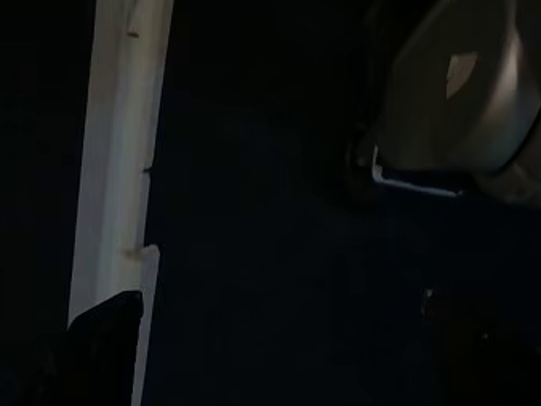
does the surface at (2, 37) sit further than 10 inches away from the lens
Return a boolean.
True
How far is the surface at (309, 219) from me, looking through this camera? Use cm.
About 55.8 centimetres
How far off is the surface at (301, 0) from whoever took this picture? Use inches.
About 20.9 inches
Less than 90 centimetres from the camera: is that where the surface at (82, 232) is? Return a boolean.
True
